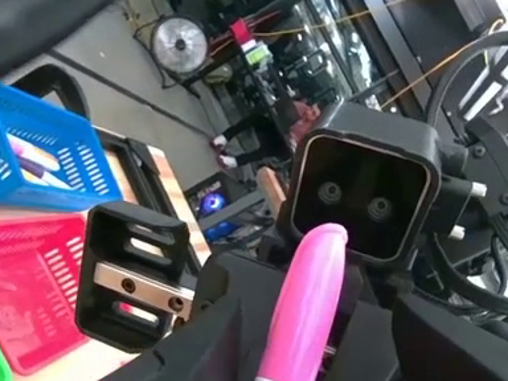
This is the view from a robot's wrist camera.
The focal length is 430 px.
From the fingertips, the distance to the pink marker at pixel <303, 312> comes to 1.5 cm.
